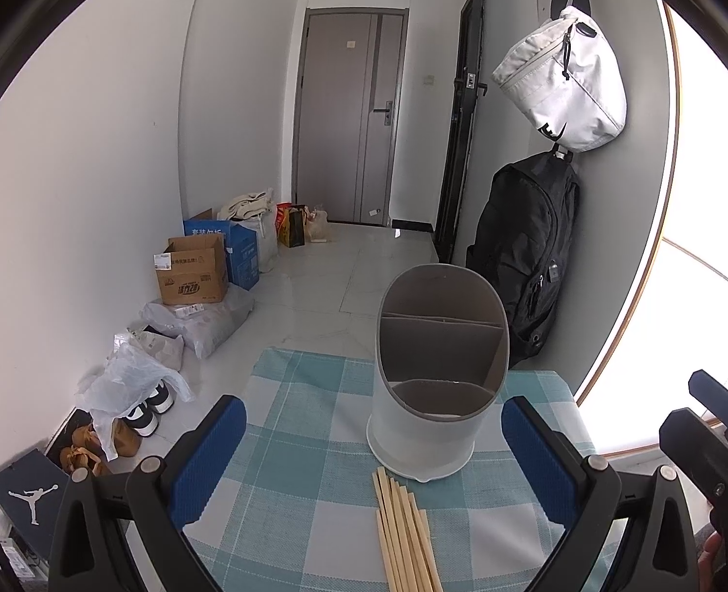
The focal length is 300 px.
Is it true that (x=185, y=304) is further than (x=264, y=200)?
No

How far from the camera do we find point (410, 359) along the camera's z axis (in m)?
0.26

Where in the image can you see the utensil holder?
[439,373]

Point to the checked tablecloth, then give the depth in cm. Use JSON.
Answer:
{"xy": [295, 451], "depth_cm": 27.0}

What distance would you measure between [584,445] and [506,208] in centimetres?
43.6

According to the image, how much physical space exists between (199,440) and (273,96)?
7.950 ft

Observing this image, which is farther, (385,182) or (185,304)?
(385,182)

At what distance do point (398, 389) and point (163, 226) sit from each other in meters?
1.22

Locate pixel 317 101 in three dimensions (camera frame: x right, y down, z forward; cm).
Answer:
(-39.8, -162.7, 211.0)

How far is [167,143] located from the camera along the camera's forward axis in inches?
35.72

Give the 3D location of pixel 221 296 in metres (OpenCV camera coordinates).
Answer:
(-0.551, -0.004, 1.070)

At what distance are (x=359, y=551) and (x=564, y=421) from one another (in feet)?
1.00

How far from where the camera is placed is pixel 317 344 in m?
1.11

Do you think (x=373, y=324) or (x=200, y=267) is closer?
(x=200, y=267)

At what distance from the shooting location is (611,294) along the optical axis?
36.3cm

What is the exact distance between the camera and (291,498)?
0.729 ft

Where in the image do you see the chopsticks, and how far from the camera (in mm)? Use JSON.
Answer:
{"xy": [408, 544], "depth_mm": 187}

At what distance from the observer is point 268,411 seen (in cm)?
31.1

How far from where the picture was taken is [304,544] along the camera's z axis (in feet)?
0.60

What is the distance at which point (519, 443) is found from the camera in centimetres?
8.3
